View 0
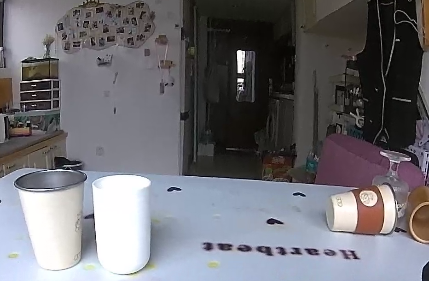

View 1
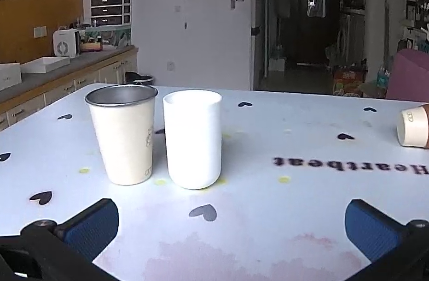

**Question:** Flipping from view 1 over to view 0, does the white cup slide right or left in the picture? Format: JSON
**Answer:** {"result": "left"}

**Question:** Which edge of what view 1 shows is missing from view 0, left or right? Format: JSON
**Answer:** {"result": "left"}

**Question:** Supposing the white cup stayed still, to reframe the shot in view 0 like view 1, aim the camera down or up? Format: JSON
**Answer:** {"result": "down"}

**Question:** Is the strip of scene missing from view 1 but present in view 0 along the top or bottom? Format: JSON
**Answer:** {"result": "top"}

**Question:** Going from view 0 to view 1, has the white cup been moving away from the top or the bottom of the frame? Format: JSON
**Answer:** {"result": "the bottom"}

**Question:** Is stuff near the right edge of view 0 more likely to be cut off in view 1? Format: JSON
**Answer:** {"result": "yes"}

